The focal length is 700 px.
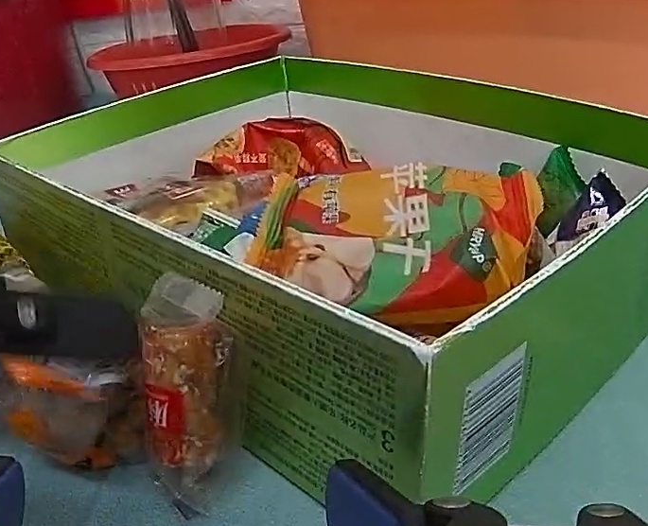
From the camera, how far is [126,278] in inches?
9.25

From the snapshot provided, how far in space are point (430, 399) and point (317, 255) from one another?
0.230ft

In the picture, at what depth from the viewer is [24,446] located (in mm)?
223

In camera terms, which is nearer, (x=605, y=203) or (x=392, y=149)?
(x=605, y=203)

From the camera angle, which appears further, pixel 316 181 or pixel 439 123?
pixel 439 123

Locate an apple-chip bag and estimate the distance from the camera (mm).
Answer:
(394, 240), 206 mm

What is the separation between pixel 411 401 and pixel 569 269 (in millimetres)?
61

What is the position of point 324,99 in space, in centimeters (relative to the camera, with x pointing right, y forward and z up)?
(0.2, 43.2, 10.1)

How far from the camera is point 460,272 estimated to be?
19.3 cm

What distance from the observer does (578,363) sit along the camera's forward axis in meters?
0.207

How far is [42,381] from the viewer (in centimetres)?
18.0

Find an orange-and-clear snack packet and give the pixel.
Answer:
(72, 420)

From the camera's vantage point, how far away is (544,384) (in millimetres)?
191

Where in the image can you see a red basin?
(185, 56)

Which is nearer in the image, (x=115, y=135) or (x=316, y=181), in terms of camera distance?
(x=316, y=181)

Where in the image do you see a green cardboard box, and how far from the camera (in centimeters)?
(271, 344), 17.8 centimeters

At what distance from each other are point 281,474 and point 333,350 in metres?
0.063

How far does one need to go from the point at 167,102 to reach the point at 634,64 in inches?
11.83

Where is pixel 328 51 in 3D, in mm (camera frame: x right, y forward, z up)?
(7, 472, 145)

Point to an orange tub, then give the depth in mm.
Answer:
(498, 23), 415 mm

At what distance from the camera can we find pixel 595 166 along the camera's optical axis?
1.018ft

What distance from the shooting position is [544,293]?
171 mm
